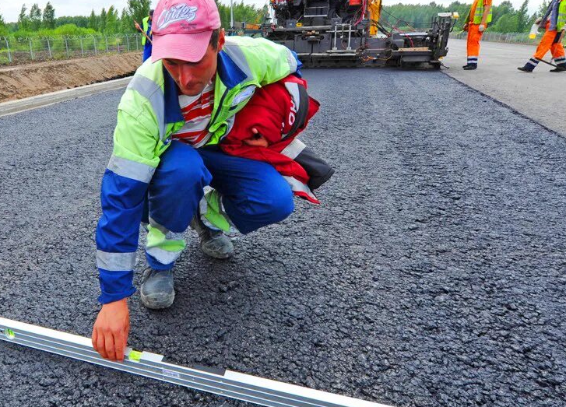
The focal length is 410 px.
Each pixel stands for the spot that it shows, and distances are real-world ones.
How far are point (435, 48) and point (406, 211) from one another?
7.73m

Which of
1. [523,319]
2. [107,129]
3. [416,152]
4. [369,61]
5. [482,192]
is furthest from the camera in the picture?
[369,61]

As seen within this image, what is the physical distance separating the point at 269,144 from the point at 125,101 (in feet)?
2.31

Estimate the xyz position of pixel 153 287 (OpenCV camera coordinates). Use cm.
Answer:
(-53, 34, 165)

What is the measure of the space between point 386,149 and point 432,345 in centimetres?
231

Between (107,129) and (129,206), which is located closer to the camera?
(129,206)

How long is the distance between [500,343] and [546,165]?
2137mm

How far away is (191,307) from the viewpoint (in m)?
1.67

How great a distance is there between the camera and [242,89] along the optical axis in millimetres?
1574

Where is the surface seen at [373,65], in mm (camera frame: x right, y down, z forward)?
(2135, -3298, 9733)

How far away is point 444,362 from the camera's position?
55.4 inches

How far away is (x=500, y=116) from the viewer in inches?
178

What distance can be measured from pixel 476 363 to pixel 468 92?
549 centimetres

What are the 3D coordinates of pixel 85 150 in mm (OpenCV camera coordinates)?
(-1796, -481, 3565)

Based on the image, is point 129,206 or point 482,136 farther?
point 482,136

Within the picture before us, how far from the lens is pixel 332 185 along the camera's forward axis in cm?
283

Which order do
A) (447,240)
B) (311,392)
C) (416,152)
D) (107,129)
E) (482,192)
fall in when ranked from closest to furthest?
(311,392)
(447,240)
(482,192)
(416,152)
(107,129)

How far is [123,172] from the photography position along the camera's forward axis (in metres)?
1.26

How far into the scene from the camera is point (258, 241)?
7.14 feet

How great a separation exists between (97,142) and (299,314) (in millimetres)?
3030

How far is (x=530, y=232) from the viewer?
222cm

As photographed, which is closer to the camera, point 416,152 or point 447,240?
point 447,240

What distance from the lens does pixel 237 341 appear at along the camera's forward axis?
149 centimetres
